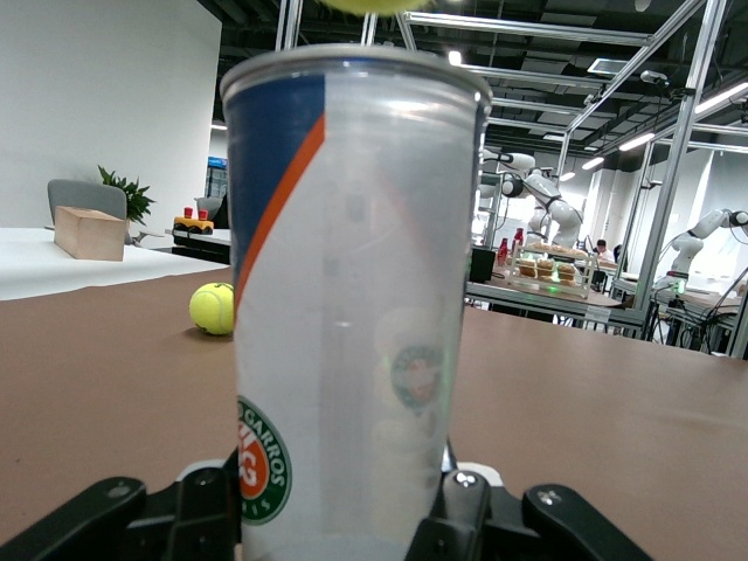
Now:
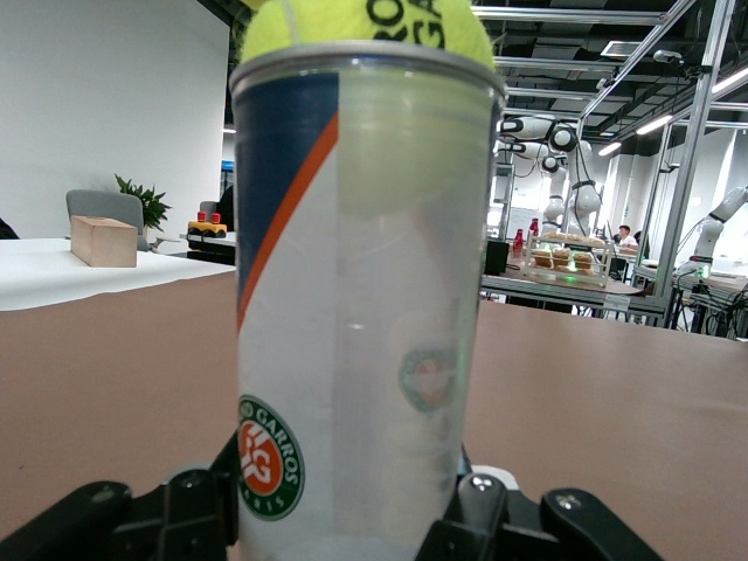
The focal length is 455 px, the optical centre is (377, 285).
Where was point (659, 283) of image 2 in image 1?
[639, 296]
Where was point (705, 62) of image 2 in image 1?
[689, 85]
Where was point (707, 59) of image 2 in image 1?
[691, 81]
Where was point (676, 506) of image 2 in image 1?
[661, 513]
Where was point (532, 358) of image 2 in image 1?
[520, 366]
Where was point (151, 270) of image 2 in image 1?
[138, 265]
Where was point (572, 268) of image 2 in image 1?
[555, 278]
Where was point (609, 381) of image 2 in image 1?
[594, 391]
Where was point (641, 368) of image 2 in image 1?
[623, 379]
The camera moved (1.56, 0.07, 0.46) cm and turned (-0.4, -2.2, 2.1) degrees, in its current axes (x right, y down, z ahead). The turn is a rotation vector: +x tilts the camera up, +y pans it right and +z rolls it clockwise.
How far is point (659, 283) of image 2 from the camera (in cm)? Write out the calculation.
Match in image 1: (639, 296)
Lens distortion: small
Without the rotation = (639, 296) rotated by (0.4, 2.2, -2.1) degrees = (663, 283)
Shift in x = 663 − 659 = 4 px, too small to triangulate
Depth ≈ 158.2 cm
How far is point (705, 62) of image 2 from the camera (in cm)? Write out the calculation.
Match in image 1: (689, 85)
Lens distortion: small
Without the rotation = (689, 85) rotated by (0.4, 2.2, -2.1) degrees = (709, 64)
Shift in x = 709 − 705 = 4 px, too small to triangulate
Depth ≈ 139.2 cm
